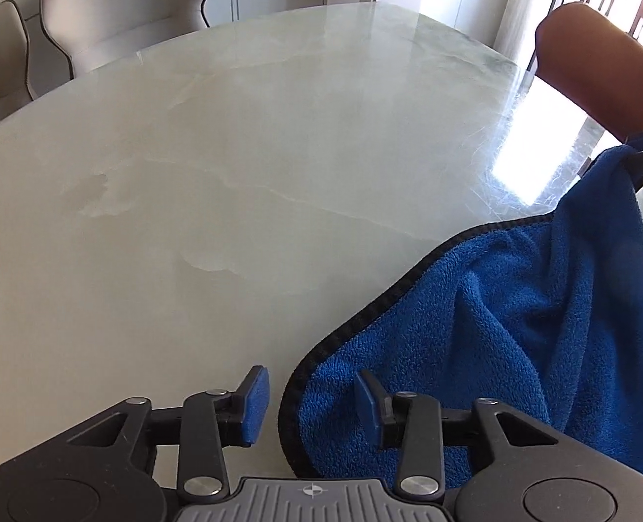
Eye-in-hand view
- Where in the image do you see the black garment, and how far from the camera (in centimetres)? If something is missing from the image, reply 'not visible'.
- not visible
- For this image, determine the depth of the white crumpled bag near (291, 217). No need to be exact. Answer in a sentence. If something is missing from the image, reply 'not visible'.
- not visible
- At which pixel can you see the pale marble table, and how far away, in centimetres? If something is missing from the image, reply 'not visible'.
- (236, 166), 24 cm
